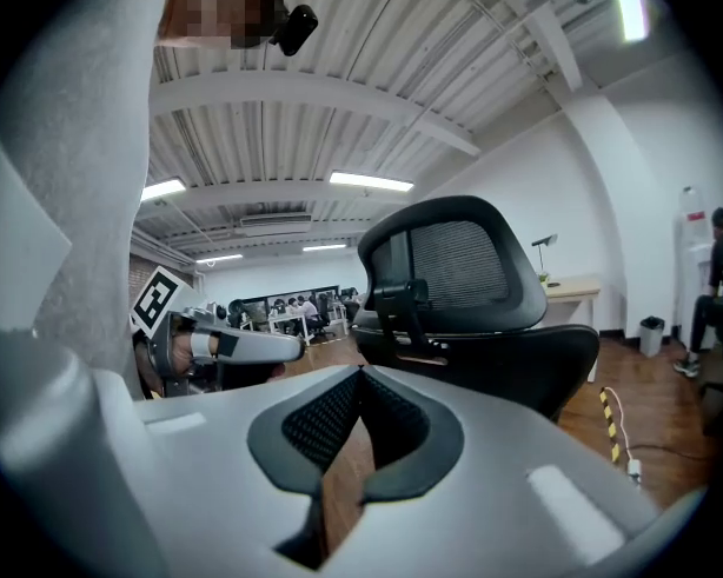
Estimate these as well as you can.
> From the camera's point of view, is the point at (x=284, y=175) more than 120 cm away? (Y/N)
Y
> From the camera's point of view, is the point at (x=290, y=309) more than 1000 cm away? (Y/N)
N
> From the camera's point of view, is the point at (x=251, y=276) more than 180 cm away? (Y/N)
Y
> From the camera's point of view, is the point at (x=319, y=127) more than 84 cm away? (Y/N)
Y
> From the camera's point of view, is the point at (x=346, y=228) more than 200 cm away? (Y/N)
Y
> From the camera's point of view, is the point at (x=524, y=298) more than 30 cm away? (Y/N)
N
